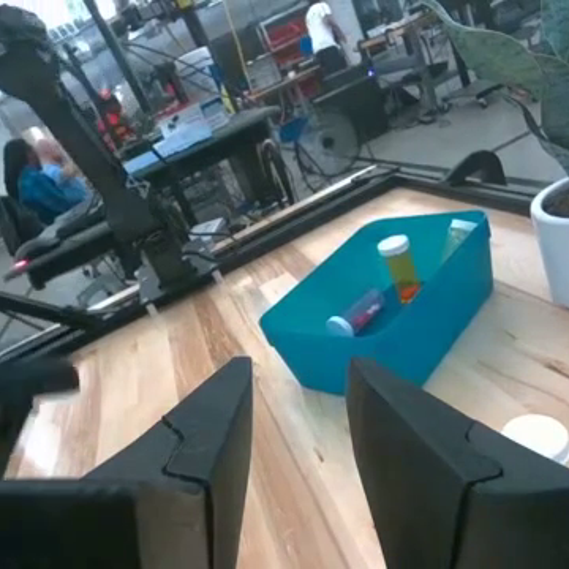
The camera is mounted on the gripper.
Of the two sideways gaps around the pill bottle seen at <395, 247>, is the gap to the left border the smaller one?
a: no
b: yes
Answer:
a: no
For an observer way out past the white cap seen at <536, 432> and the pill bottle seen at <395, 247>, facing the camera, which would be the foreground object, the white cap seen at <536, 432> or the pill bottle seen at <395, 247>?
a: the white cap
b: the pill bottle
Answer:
b: the pill bottle
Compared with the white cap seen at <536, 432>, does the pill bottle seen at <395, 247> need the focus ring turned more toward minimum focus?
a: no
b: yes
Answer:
a: no
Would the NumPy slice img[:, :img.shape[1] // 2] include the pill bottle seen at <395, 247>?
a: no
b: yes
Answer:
a: no
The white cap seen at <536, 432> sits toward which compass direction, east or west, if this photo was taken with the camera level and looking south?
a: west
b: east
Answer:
a: west
